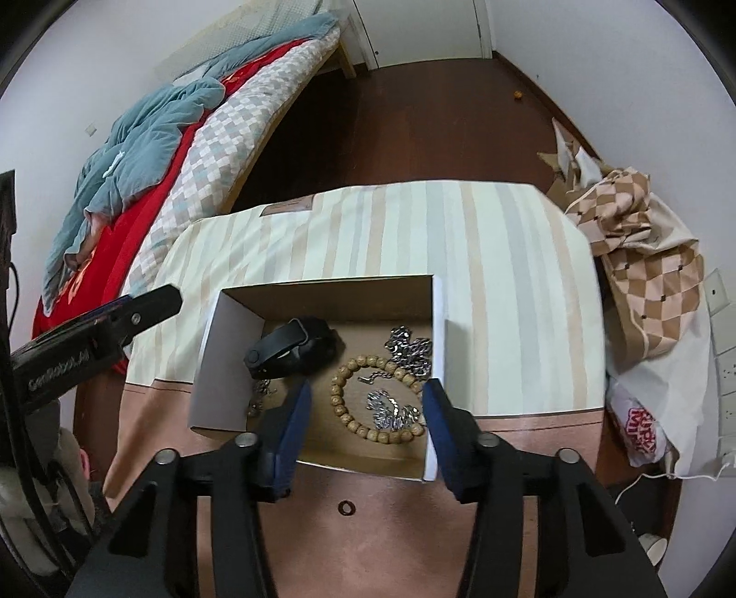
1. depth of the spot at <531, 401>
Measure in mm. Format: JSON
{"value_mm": 179}
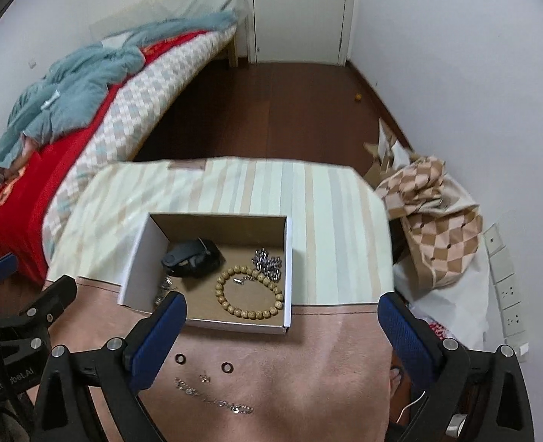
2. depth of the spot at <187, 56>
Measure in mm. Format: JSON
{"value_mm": 839}
